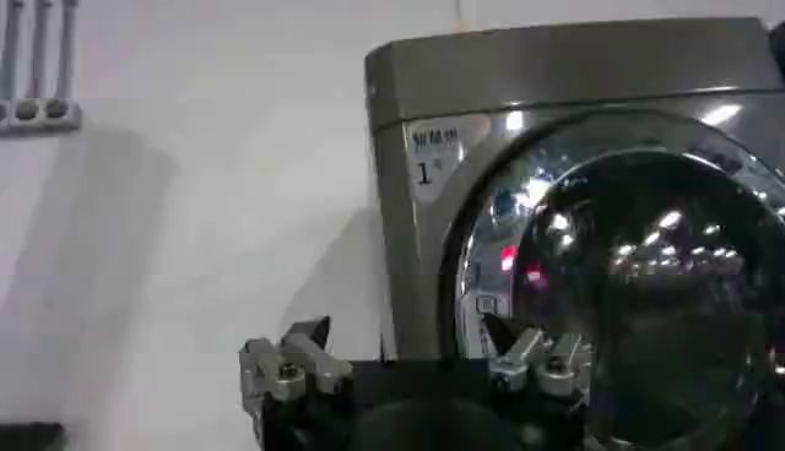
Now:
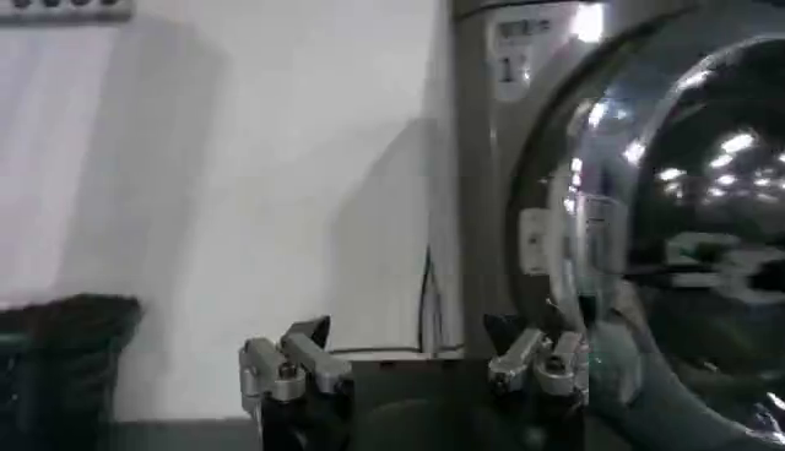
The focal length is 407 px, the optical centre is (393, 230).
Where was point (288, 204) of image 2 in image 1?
[238, 301]
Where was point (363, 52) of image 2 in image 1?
[309, 150]
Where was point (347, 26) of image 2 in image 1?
[293, 128]
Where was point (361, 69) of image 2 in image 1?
[307, 166]
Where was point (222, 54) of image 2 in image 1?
[171, 158]
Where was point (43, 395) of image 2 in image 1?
out of view
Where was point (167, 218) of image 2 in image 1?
[105, 326]
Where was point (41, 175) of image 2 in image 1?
out of view
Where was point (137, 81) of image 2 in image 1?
[81, 187]
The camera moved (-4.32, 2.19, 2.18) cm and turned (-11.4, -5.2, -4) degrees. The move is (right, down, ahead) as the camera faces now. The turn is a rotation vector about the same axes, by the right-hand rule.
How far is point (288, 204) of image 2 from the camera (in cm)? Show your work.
In image 1: (238, 301)
Lens distortion: small
With the camera's turn undone = (238, 301) rotated by (11.4, 5.2, 4) degrees = (279, 209)
Shift in x = 279 − 288 = -9 px, too small to triangulate
Depth ≈ 147.4 cm
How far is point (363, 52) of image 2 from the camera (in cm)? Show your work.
In image 1: (309, 150)
Lens distortion: small
With the camera's turn undone = (309, 150) rotated by (11.4, 5.2, 4) degrees = (352, 58)
Shift in x = 352 − 363 = -11 px
Pixels from centre = 352 − 393 = -41 px
Depth = (focal length × move right − pixels from centre × move ahead) ÷ shift = (407 × (-4.32) − (-41) × 2.18) ÷ (-11) = (-1758.24 − (-89.38)) ÷ (-11) = -1668.86 ÷ (-11) = 151.7 cm
